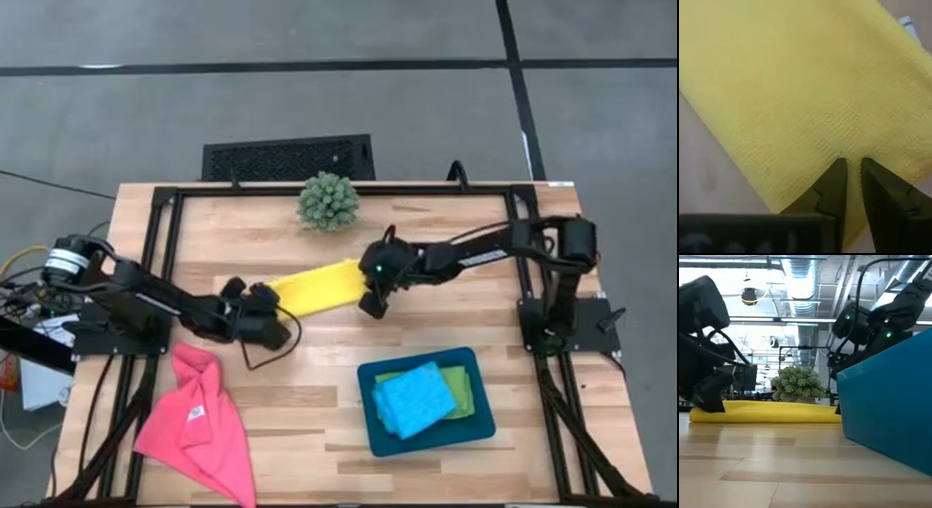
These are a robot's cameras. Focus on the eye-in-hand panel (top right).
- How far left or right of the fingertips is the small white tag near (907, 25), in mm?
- 28 millimetres right
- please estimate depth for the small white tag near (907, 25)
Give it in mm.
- 115 millimetres
